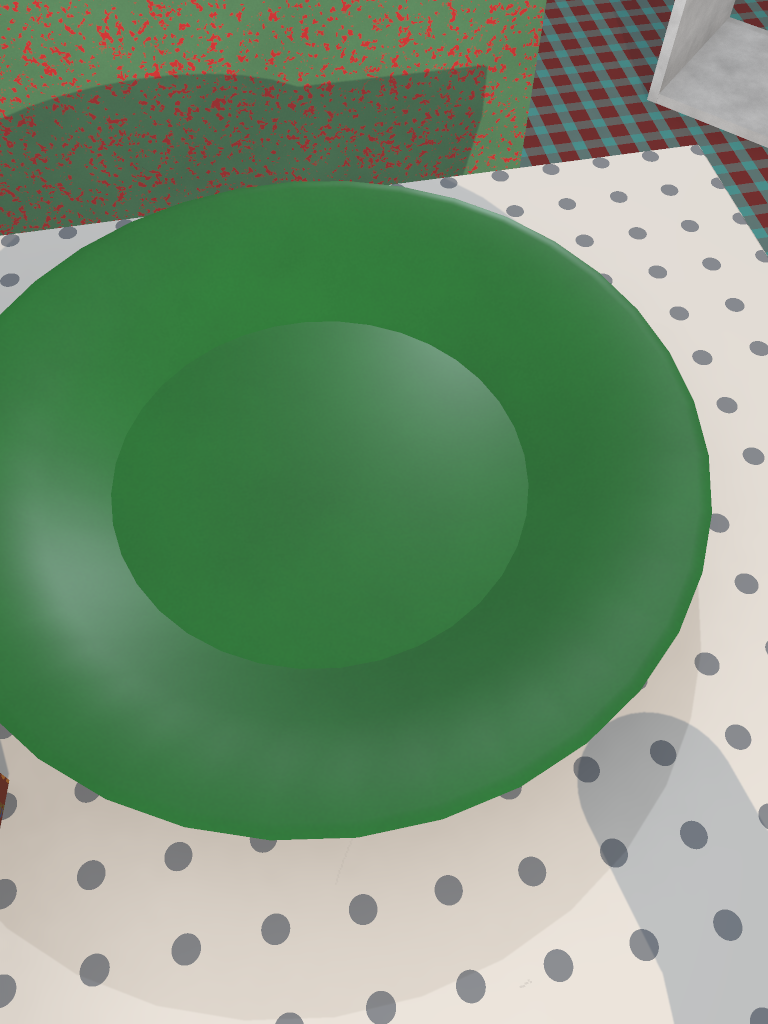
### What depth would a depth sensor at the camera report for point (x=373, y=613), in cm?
20.5

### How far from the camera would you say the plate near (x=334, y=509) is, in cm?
22.0

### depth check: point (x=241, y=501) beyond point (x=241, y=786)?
yes

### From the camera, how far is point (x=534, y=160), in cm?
134.4

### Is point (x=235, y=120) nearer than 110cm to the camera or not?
yes

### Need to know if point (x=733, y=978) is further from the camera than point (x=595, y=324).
no

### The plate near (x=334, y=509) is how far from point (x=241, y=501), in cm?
2.3

